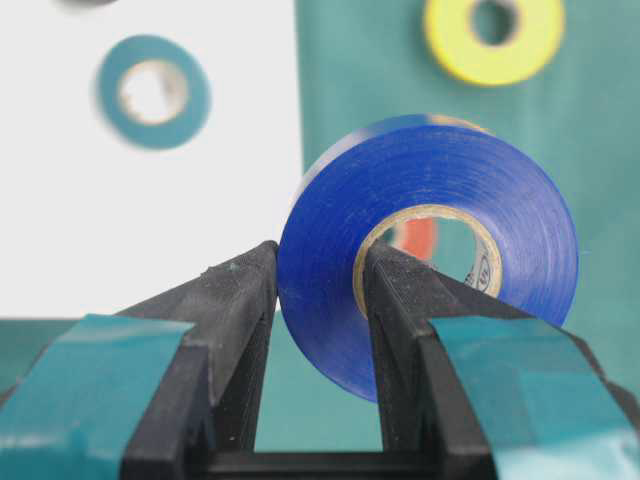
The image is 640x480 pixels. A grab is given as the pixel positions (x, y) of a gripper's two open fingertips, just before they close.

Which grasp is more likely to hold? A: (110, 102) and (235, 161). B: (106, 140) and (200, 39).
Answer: B

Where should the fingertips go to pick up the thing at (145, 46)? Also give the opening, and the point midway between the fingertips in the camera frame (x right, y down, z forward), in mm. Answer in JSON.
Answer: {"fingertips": [[135, 162], [181, 26]], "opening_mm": 89, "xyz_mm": [-96, -88, 397]}

